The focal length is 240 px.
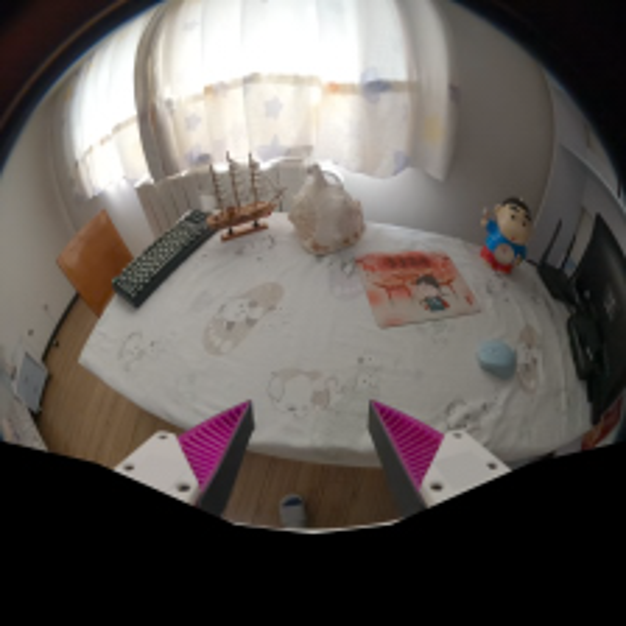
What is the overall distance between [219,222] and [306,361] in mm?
401

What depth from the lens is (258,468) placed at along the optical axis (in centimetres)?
91.5

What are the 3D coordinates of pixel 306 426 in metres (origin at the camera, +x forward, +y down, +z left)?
(0.328, 0.165, 0.011)

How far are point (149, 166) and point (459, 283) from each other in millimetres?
1084

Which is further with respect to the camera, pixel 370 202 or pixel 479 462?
pixel 370 202

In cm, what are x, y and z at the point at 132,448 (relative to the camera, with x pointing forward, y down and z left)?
(86.8, 74.1, 98.0)

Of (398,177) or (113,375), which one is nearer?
(113,375)

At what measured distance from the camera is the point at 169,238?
555mm

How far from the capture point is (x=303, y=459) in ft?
1.02

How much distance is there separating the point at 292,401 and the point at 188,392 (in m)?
0.17

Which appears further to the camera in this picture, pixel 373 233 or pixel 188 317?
pixel 373 233

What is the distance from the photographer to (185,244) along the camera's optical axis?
541 millimetres

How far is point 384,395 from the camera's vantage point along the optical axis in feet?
1.17

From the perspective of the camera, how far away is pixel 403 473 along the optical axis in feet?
0.26

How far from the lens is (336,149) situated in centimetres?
63.1

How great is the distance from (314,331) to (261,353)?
0.330 ft

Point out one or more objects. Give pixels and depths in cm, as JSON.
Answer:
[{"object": "white plush toy", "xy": [325, 202], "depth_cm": 49.5}, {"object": "round table", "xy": [280, 350], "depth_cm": 40.6}, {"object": "dark keyboard", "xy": [160, 255], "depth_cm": 51.4}, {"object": "small model ship", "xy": [244, 202], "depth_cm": 57.9}]

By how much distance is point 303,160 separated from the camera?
2.371 ft
